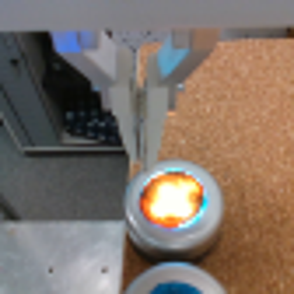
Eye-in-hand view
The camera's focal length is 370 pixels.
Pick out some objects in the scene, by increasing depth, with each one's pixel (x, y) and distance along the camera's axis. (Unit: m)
- round silver container: [187, 274], 0.209 m
- round silver container: [183, 243], 0.225 m
- grey metal plate: [71, 257], 0.702 m
- grey metal plate: [15, 82], 1.510 m

